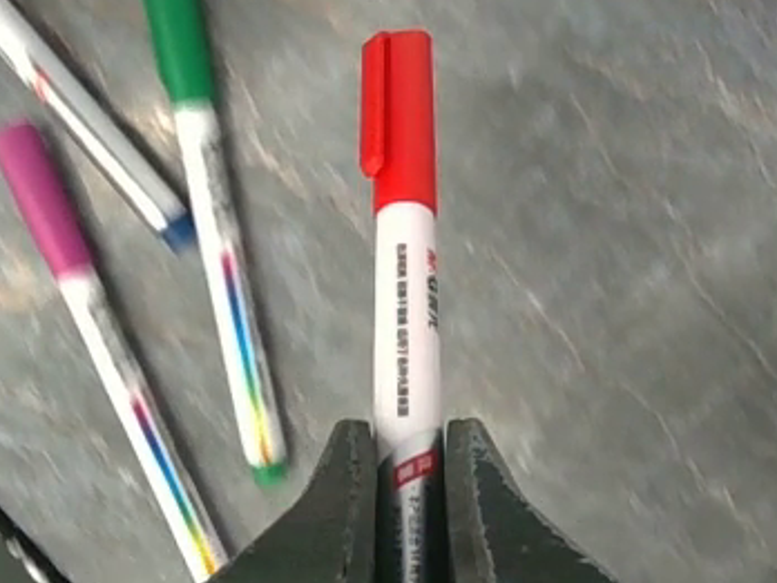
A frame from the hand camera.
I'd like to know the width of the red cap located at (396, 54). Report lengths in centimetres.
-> 1.3 centimetres
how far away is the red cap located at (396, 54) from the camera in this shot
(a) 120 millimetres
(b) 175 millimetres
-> b
